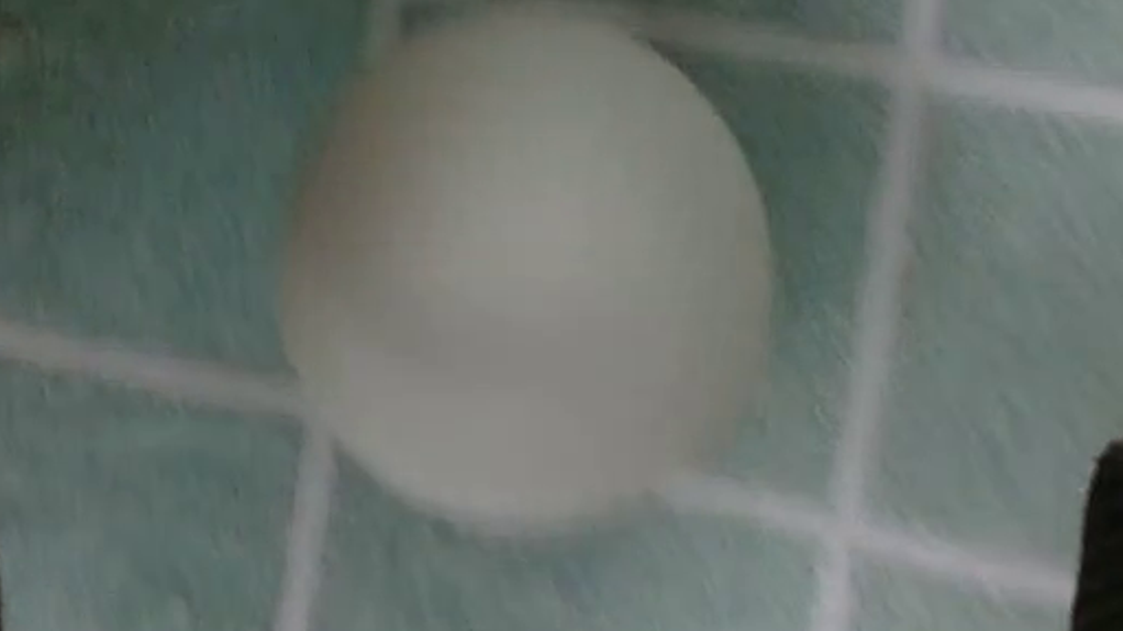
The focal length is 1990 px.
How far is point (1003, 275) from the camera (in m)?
0.18
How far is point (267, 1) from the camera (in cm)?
18.7
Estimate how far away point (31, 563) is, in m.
0.19
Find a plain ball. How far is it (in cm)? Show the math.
Pixel: (532, 238)
Edges: (501, 525), (558, 10)
Apparent size = √((558 - 501)² + (525 - 10)²) = 518 px
Actual size ≈ 4.0 cm
Depth = focal length · actual size / apparent size = 1990 · 4.0 / 518 = 15.4 cm
